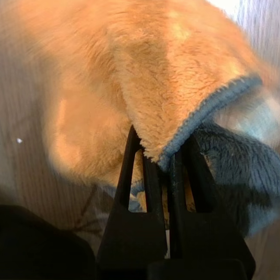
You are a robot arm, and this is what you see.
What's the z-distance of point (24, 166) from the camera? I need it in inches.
19.5 inches.

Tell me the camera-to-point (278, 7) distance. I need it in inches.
15.8 inches.

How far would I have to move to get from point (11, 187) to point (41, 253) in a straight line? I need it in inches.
5.3 inches.

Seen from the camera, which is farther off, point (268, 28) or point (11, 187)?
Point (11, 187).

